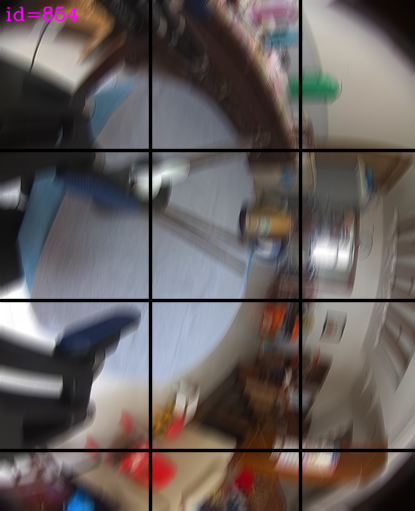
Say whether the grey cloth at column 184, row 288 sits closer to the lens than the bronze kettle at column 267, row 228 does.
yep
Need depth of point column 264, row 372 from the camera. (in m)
roughly 3.90 m
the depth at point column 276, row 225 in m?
roughly 0.66 m
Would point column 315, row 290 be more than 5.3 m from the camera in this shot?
nope
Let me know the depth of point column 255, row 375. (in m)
roughly 2.71 m
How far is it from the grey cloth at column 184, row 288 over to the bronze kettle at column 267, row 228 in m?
roughly 0.39 m
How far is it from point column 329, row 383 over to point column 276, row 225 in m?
roughly 5.48 m
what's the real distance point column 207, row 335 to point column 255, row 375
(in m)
roughly 2.88 m
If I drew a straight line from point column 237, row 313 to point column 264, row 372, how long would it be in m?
roughly 2.62 m
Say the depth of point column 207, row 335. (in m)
roughly 0.62 m
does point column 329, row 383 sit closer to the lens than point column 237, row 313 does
nope
